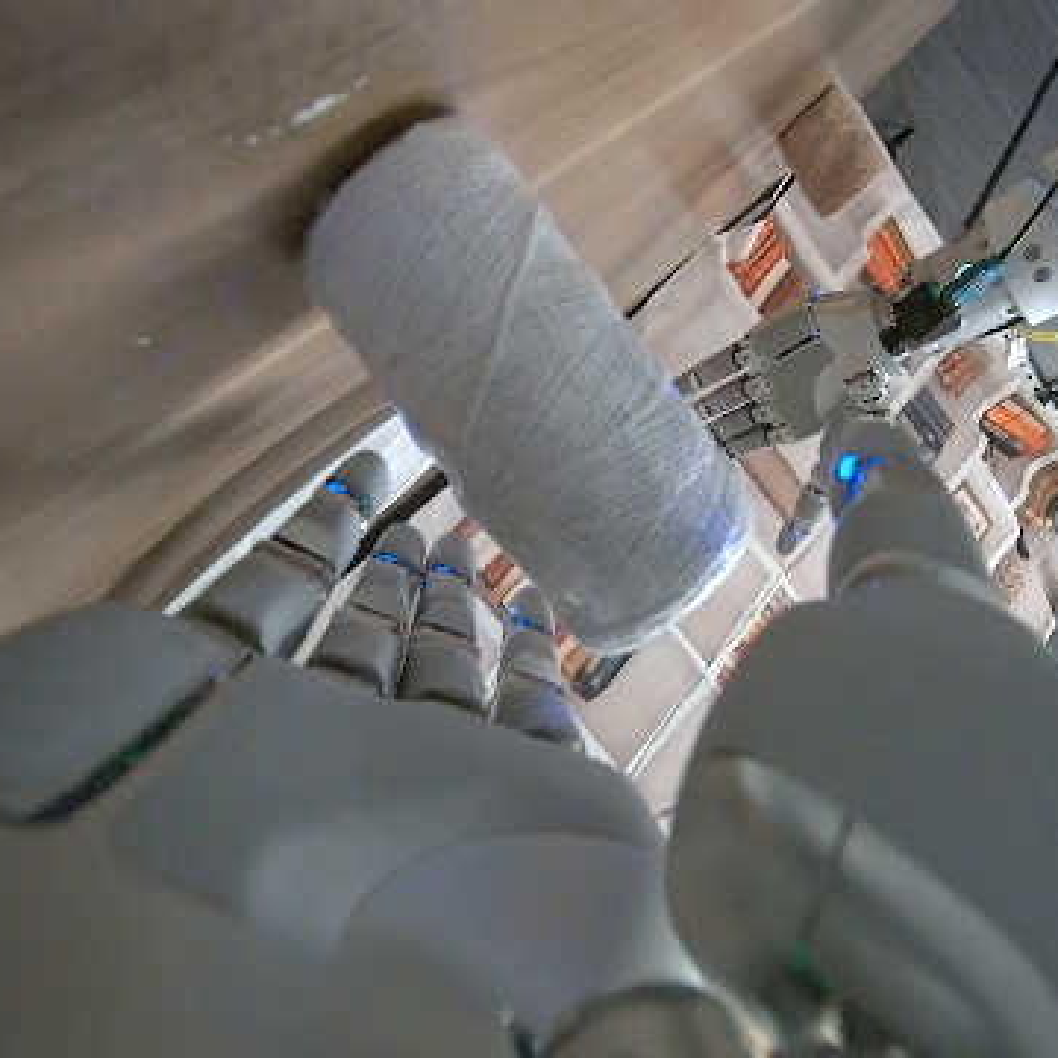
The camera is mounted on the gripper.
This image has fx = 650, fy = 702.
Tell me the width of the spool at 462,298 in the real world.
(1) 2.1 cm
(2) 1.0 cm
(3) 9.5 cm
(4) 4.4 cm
(4)
